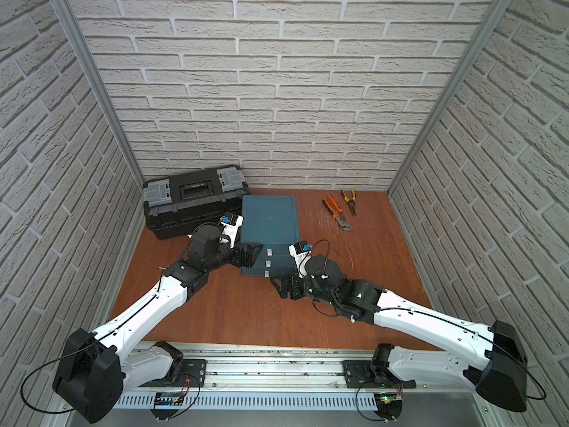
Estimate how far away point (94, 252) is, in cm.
88.3
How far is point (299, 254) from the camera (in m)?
0.68
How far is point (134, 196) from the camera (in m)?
1.19
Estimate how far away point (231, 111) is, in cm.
96.6
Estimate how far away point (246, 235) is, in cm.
80.2
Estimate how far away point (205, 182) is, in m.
1.01
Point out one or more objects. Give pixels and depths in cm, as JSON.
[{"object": "orange handled pliers", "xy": [338, 213], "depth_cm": 114.9}, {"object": "yellow handled pliers", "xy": [351, 201], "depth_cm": 118.6}, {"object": "black plastic toolbox", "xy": [180, 206], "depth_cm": 94.2}]
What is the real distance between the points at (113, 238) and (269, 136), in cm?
74.2
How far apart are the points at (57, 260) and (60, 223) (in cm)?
10.2
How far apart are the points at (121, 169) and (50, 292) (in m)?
0.55
